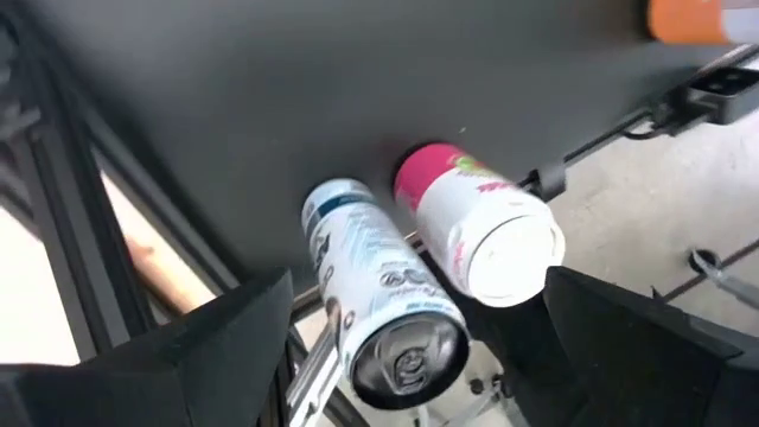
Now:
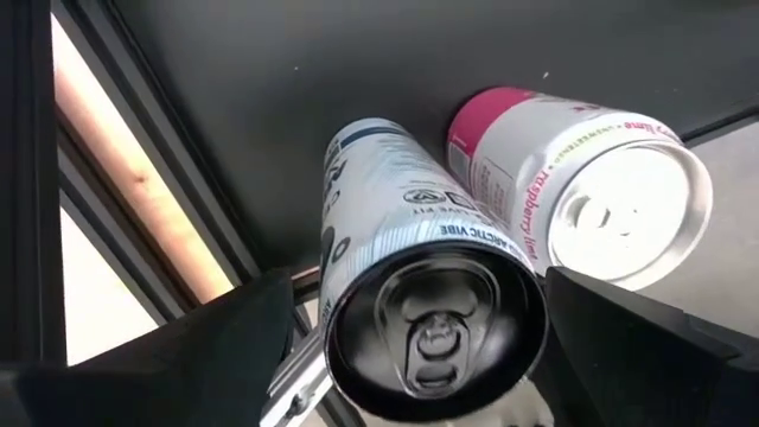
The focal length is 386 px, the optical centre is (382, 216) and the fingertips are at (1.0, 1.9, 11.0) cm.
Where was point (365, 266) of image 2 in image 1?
[368, 334]
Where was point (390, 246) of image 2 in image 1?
[380, 320]
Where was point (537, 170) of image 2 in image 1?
[459, 237]
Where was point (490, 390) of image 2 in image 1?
[442, 385]
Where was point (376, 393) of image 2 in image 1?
[379, 396]
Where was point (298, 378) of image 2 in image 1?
[309, 388]
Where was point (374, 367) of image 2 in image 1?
[376, 382]
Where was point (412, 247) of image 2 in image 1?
[392, 320]
